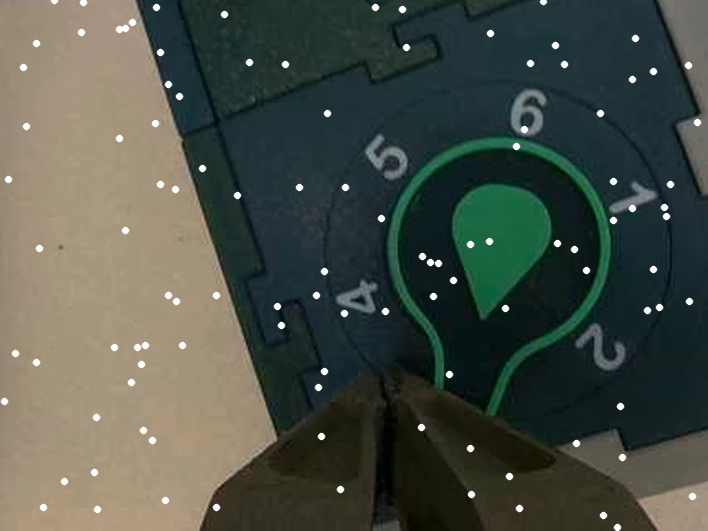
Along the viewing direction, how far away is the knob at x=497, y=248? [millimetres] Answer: 135 mm
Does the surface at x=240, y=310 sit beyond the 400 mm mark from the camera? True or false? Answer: false
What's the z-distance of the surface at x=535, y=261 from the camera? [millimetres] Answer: 135 mm
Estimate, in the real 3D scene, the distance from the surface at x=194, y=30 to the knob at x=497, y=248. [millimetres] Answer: 89 mm
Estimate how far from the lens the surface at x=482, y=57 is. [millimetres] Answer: 153 mm
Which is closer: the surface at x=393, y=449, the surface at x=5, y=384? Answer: the surface at x=393, y=449
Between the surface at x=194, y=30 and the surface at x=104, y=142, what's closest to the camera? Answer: the surface at x=194, y=30
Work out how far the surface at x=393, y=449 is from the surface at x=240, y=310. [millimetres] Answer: 55 mm
